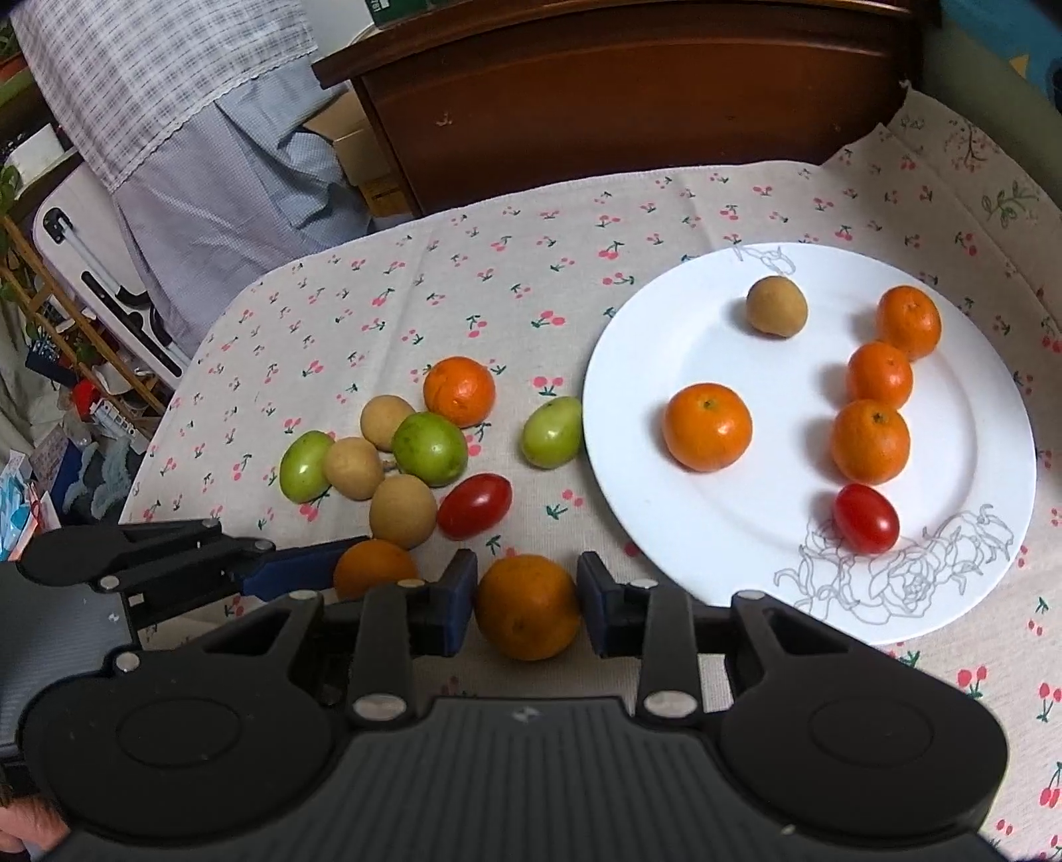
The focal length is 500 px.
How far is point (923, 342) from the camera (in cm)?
16.0
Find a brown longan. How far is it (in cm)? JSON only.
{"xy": [777, 306], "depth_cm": 19.1}
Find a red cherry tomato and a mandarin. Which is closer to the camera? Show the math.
Red cherry tomato: at (865, 518), depth: about 13.3 cm
Mandarin: at (458, 390), depth: about 21.4 cm
Depths: 13.3 < 21.4
Closer: red cherry tomato
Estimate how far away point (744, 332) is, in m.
0.21
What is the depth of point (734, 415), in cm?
16.1
